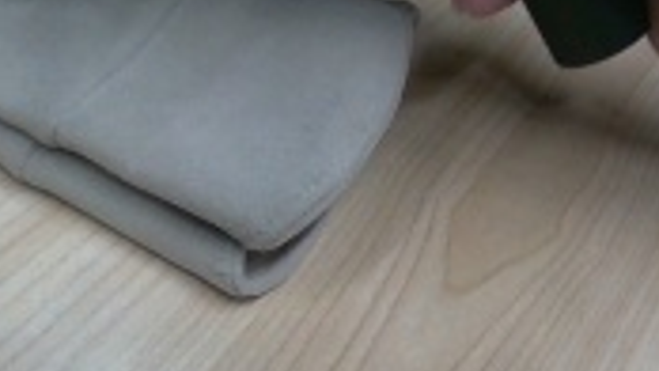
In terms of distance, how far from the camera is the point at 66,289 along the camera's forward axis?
0.527ft

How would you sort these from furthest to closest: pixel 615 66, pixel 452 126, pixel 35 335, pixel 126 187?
pixel 615 66, pixel 452 126, pixel 126 187, pixel 35 335

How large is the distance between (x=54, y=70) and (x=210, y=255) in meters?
0.056

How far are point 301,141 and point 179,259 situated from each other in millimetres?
35

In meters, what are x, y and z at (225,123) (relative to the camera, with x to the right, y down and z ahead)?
(-0.022, -0.013, 0.173)

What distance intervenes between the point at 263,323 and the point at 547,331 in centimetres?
5.8

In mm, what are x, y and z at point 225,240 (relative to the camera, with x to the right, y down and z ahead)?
(-21, 11, 167)

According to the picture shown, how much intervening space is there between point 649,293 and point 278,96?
0.090 meters

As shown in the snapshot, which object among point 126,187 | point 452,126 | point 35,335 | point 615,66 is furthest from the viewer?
point 615,66

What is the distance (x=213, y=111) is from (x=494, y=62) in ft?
0.318

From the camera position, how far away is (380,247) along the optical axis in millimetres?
180

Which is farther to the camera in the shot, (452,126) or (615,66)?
(615,66)

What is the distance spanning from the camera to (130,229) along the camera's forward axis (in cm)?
17.1

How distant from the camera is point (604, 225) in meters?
0.194

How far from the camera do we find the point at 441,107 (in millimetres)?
219

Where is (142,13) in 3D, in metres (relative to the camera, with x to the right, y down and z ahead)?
(-0.044, -0.040, 0.189)

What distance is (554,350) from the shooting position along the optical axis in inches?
6.52

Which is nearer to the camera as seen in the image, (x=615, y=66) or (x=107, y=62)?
(x=107, y=62)

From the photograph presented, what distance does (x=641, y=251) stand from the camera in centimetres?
18.9

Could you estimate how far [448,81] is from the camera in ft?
0.748

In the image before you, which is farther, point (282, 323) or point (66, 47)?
point (66, 47)

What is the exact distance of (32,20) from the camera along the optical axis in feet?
0.609

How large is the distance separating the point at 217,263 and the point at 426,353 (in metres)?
0.045
